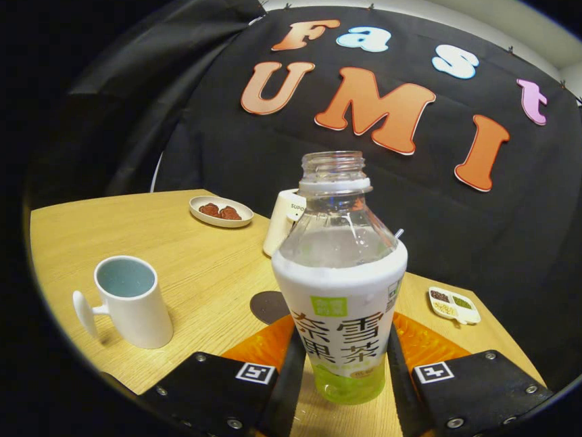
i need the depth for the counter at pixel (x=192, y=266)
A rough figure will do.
About 34 centimetres
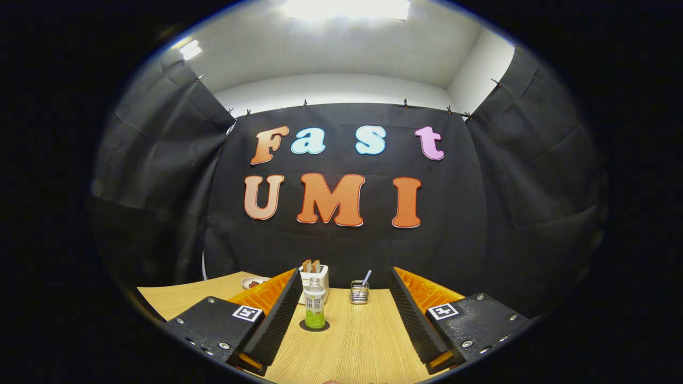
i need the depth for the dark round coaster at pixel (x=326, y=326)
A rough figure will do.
About 36 centimetres
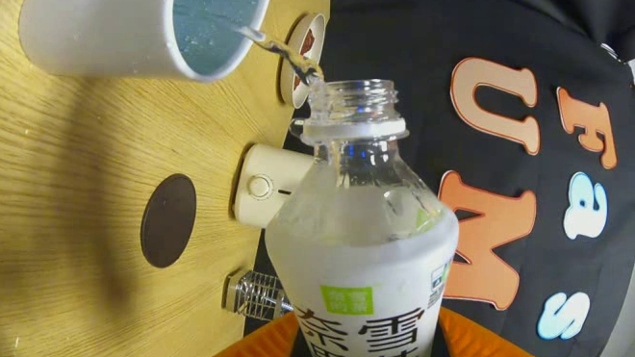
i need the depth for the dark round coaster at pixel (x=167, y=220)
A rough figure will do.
About 26 centimetres
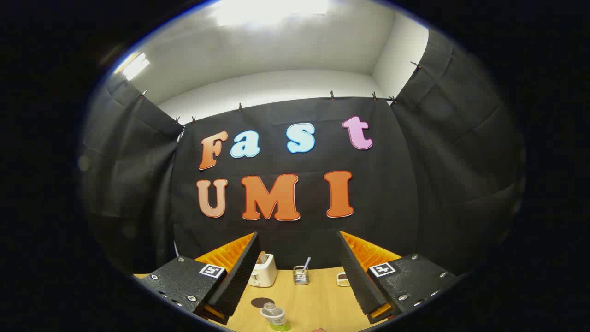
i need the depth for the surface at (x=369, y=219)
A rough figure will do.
About 76 centimetres
